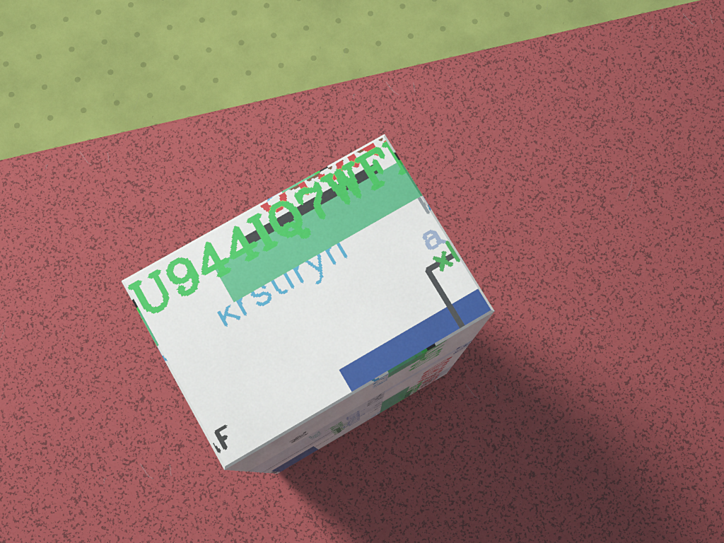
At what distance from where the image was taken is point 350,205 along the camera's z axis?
0.303 metres

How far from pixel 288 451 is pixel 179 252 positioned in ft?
0.327

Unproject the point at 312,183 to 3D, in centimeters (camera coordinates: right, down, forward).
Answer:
(-1.5, -2.7, 30.4)

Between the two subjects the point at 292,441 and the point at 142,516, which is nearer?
the point at 292,441

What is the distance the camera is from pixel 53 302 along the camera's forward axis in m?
0.480

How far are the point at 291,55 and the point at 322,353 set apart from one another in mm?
951

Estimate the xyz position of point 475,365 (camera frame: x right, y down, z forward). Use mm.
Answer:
(54, 45, 473)

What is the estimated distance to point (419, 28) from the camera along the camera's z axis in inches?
47.42

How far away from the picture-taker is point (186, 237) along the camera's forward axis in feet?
1.595

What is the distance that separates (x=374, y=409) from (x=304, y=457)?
5.8 centimetres

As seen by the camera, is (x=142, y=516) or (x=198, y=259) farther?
(x=142, y=516)

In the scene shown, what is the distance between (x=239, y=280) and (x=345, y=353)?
0.039 meters

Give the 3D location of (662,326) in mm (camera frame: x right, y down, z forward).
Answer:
(145, 26, 477)

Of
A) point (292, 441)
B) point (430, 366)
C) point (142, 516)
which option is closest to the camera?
point (292, 441)

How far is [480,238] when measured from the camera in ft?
1.594

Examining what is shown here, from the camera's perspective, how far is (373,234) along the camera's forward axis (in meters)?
0.301

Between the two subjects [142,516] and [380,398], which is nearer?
[380,398]

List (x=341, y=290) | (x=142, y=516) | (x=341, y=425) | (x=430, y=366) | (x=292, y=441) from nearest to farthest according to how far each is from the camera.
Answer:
(x=341, y=290) < (x=292, y=441) < (x=430, y=366) < (x=341, y=425) < (x=142, y=516)

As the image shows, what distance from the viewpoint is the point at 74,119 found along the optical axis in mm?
1182

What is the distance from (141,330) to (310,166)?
11.5 cm

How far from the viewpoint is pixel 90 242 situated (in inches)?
19.13

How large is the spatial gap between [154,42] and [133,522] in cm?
85.4

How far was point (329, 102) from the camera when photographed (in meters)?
0.501
